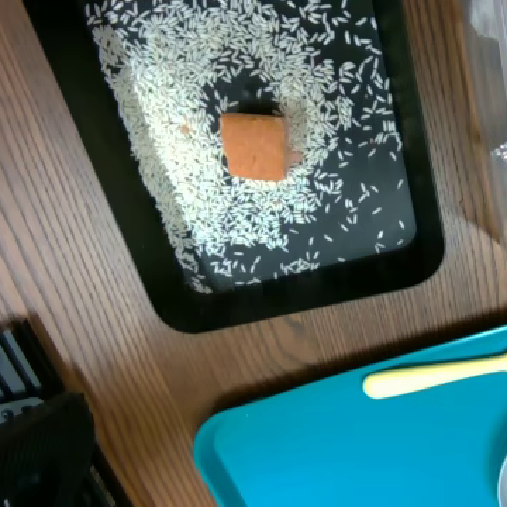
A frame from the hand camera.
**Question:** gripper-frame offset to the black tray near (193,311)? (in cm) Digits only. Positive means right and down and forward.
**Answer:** [-8.0, 10.2, 19.5]

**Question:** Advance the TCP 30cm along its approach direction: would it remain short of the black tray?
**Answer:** No

